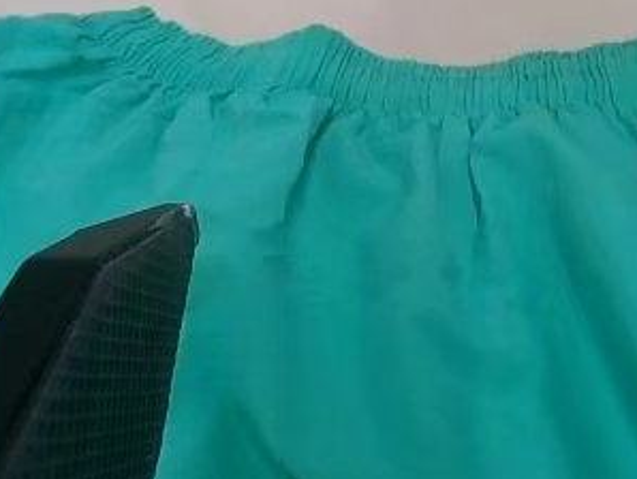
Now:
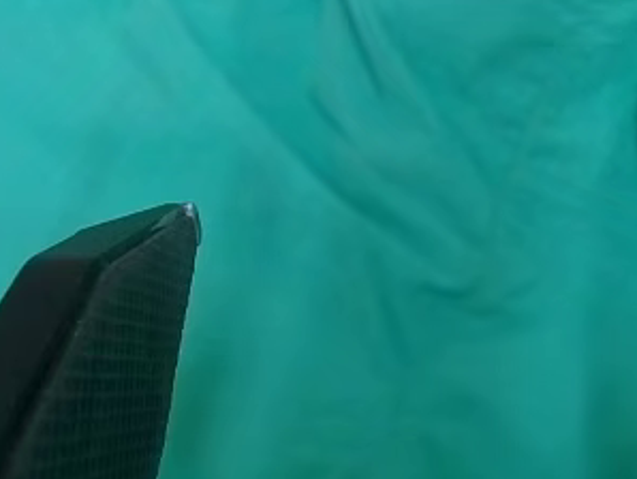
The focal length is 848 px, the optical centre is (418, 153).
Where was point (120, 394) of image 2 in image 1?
on the gripper
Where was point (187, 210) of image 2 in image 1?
on the gripper
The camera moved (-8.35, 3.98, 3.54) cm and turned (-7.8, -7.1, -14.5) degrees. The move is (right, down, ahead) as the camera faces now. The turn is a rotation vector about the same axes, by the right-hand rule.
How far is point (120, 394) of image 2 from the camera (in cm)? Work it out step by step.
Match in image 1: it moves with the camera, so can't triangulate
Estimated depth ≈ 7.8 cm
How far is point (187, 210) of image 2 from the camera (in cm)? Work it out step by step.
Match in image 1: it moves with the camera, so can't triangulate
Estimated depth ≈ 10.1 cm
